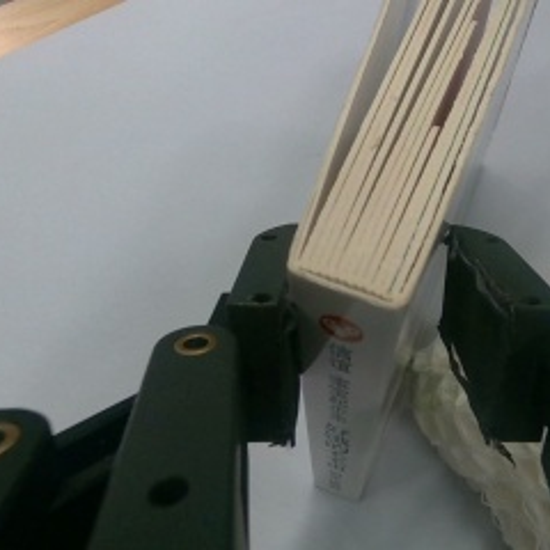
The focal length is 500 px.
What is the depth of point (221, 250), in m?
0.224
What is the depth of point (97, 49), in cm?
30.9
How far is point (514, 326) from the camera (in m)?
0.077
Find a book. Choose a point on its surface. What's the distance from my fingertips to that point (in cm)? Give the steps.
Where the fingertips would meet: pixel (388, 284), depth: about 11.2 cm
Book: pixel (422, 108), depth: about 8.7 cm
Ahead = object depth - fingertip depth = 8.7 - 11.2 = -2.5 cm
Right of the fingertips: about 0.4 cm
Down from the fingertips: about -3.1 cm
Straight-line distance = sqrt(ahead^2 + right^2 + down^2) = sqrt((-2.5)^2 + 0.4^2 + (-3.1)^2) = 4.0 cm
